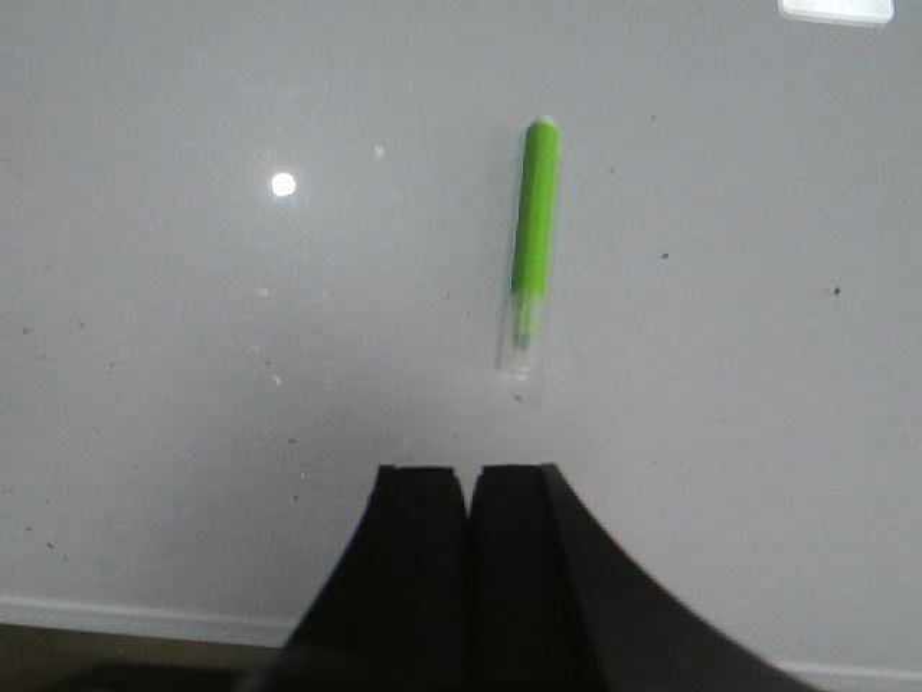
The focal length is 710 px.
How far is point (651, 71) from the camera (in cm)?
37.9
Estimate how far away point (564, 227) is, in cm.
34.4
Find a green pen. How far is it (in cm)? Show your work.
Position in the image: (539, 165)
Edges: (514, 246), (548, 250)
Size in the image = √((548 − 514)² + (250 − 246)²) = 34 px
Actual size ≈ 1.6 cm
Depth = focal length × actual size ÷ size in the image = 710 × 1.6 ÷ 34 = 33.4 cm
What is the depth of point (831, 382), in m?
0.320
